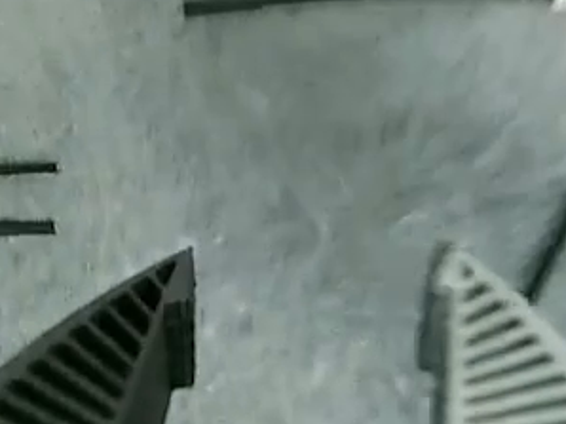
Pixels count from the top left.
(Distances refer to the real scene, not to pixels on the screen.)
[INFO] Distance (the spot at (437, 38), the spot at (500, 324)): 20.2 centimetres.
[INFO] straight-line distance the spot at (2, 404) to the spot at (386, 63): 22.6 centimetres.
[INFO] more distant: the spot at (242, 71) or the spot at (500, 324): The spot at (242, 71).
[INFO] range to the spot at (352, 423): 30.0 centimetres.
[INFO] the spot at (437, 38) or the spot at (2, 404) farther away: The spot at (437, 38).
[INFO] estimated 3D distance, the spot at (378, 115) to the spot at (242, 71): 5.1 centimetres.
